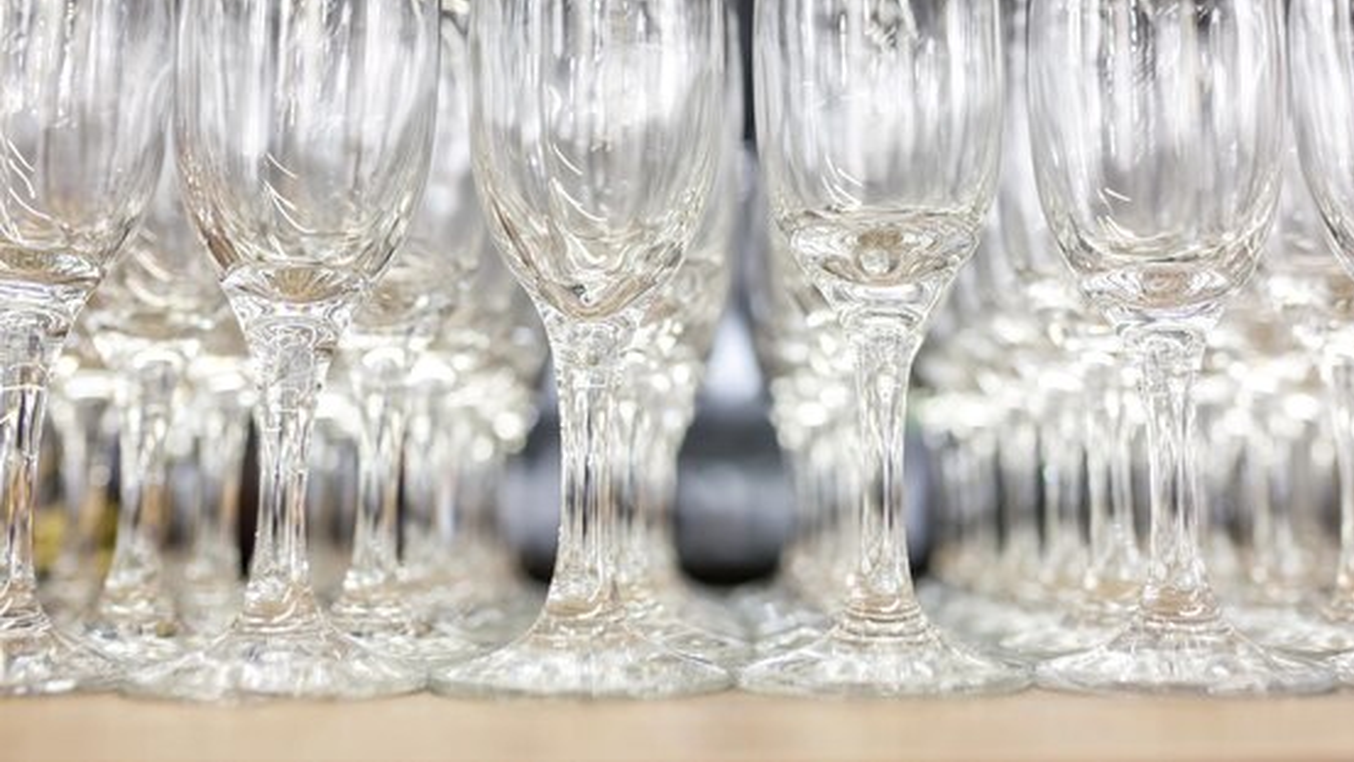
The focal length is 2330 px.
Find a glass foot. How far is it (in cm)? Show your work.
Location: (583, 665)
Endpoints: (432, 677), (728, 672)
Size in pixels = √((728 - 432)² + (677 - 672)²) = 296 px
Real size ≈ 5.8 cm
Depth = focal length · real size / size in pixels = 2330 · 5.8 / 296 = 45.7 cm
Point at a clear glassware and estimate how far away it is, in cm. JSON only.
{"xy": [304, 165], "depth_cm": 48.6}
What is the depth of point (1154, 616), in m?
0.479
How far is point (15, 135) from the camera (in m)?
0.497
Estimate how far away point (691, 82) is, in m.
0.502
